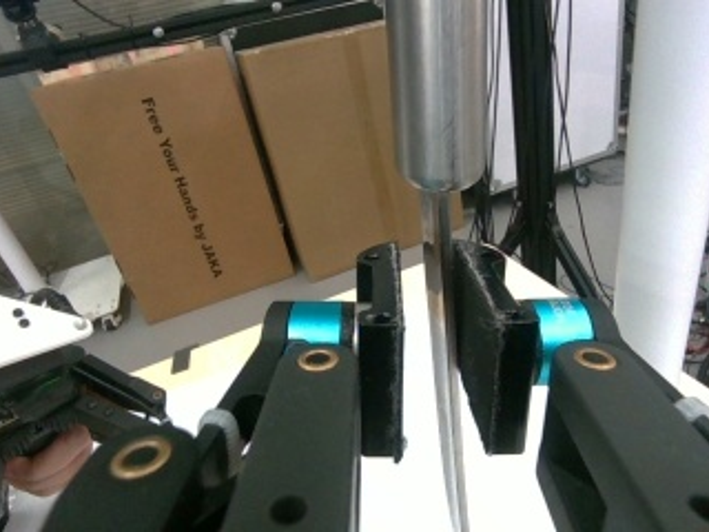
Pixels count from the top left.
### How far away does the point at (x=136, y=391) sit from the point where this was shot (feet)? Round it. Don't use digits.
one foot

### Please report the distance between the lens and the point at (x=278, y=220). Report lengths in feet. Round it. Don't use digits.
seven feet

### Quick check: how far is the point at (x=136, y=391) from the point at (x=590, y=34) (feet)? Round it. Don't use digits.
eight feet

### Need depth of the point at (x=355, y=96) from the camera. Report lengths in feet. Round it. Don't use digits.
six feet

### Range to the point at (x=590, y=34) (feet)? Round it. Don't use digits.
seven feet

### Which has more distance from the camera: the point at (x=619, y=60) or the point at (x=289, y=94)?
the point at (x=619, y=60)

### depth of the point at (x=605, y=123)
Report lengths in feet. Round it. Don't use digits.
eight feet

